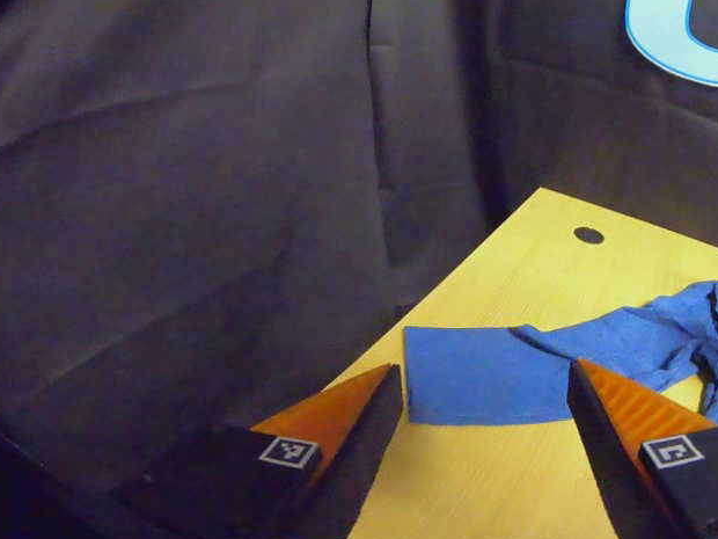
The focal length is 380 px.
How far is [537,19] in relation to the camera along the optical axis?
47.0cm

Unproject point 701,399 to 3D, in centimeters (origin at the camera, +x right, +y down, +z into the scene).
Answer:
(34.7, 17.9, 24.9)

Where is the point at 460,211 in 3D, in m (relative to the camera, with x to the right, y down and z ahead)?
(0.235, -0.155, 0.834)

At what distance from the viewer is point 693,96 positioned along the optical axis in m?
0.352

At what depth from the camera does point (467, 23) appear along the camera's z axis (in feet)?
1.847

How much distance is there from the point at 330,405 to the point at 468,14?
2.555 feet

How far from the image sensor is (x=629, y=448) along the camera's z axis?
0.222 ft

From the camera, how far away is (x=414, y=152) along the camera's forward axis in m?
0.720

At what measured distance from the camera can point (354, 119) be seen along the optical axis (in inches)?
24.42

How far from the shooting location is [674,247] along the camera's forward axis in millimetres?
486

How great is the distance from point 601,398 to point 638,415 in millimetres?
17

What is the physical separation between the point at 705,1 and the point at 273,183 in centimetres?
79.9

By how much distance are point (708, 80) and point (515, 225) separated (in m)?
0.453

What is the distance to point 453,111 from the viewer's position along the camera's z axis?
69.4 centimetres

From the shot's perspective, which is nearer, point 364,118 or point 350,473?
point 350,473

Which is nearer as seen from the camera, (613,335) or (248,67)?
(613,335)

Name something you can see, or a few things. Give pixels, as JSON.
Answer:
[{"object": "light wooden table", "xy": [485, 497]}]

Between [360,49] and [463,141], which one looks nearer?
[360,49]
